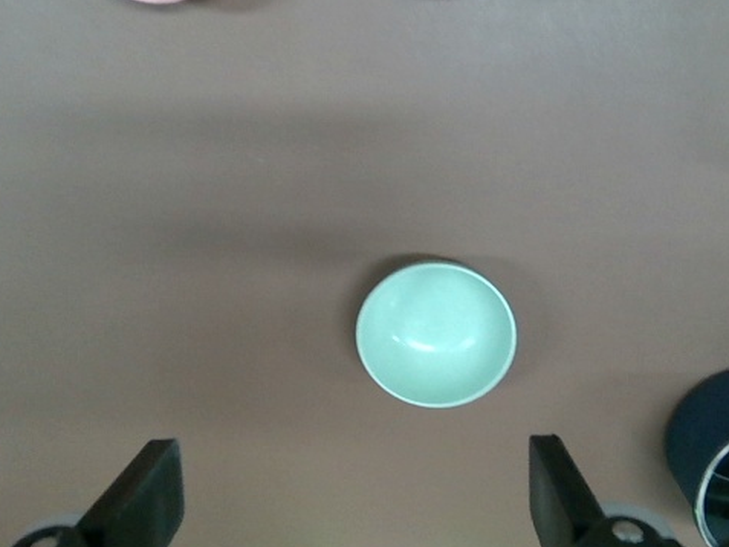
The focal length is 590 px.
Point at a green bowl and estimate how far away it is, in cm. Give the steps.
Pixel: (434, 329)
Opposite edges: (382, 281), (490, 389)
Size in the image = √((490 − 382)² + (389 − 281)²) = 153 px
True size ≈ 13.5 cm
Depth = focal length × true size ÷ size in the image = 590 × 13.5 ÷ 153 = 52.1 cm
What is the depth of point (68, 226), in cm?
54.6
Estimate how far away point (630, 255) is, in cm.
52.3
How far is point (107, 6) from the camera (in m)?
0.48
